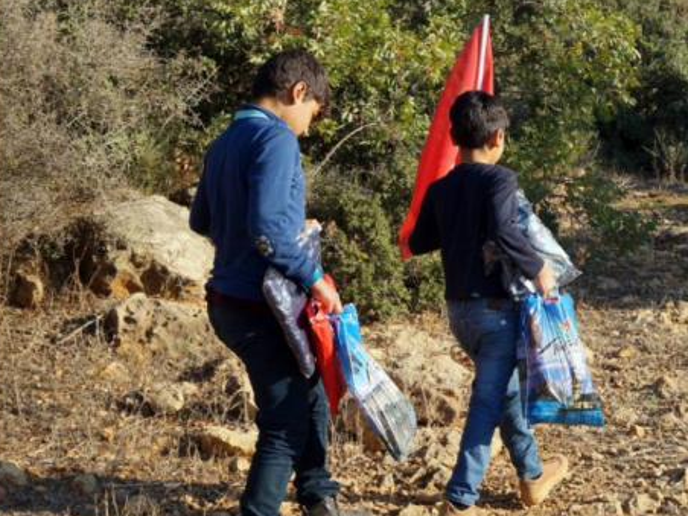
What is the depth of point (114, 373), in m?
6.24
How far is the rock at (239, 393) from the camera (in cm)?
564.6
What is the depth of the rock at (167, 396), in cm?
562.7
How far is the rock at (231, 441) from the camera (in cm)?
502.7
